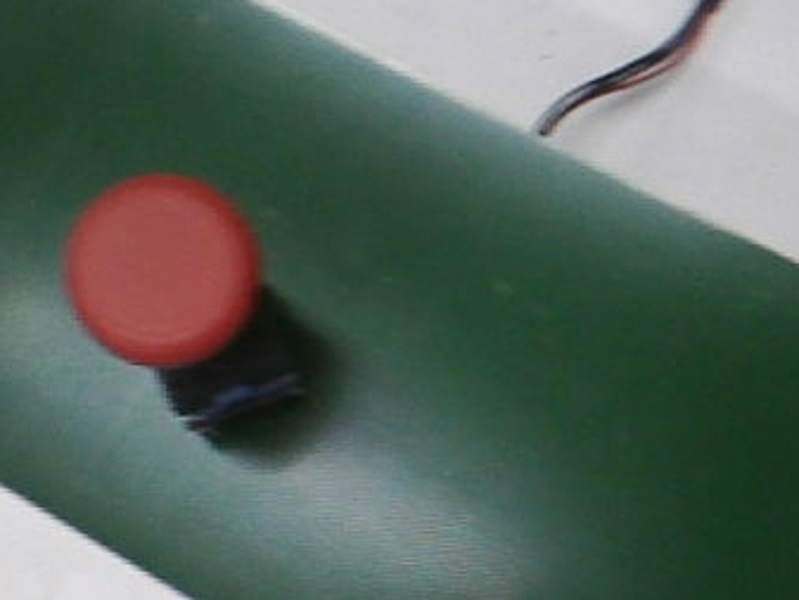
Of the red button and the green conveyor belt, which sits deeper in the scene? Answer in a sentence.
The green conveyor belt sits farther back.
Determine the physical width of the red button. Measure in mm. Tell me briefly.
Close to 35 millimetres.
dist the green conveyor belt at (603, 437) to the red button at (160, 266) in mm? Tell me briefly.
Just about 127 millimetres.
